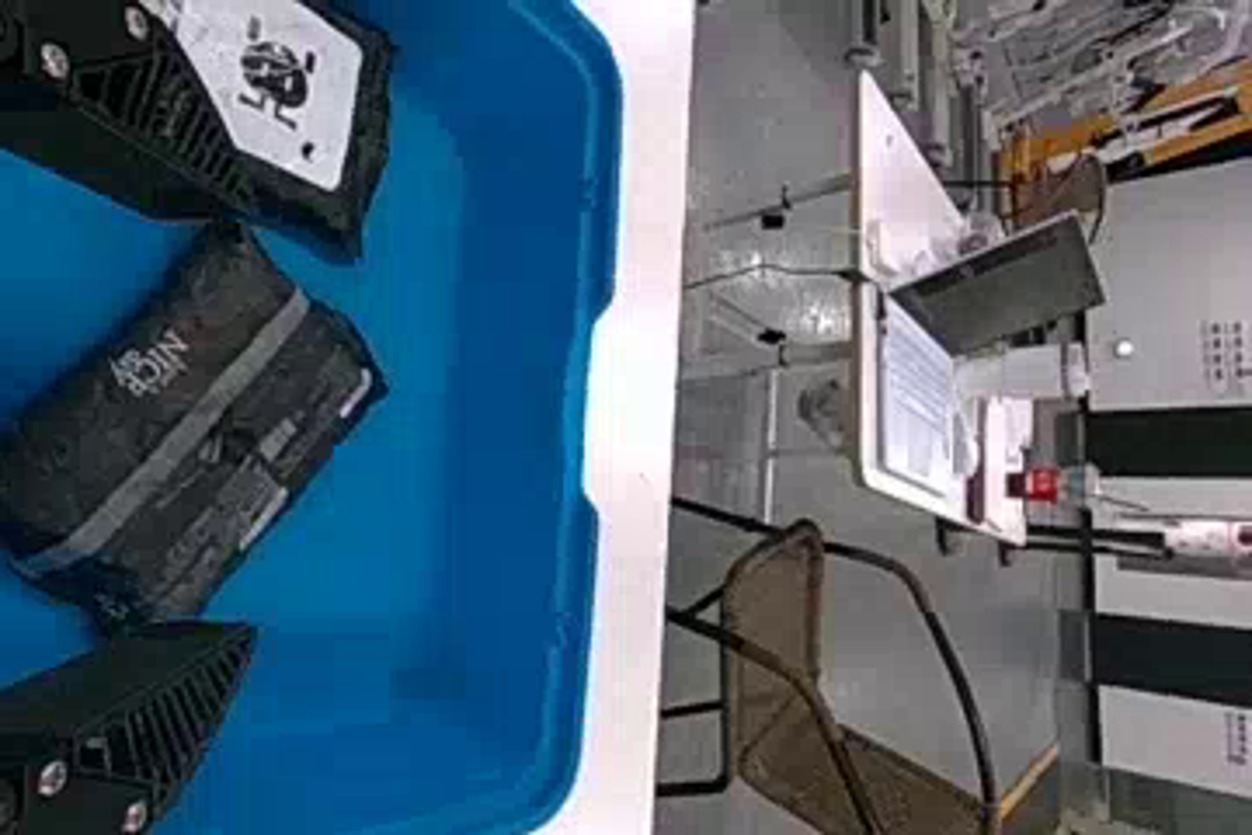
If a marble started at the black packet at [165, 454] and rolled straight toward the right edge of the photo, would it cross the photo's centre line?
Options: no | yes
yes

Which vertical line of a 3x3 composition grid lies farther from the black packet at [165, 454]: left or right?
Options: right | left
right

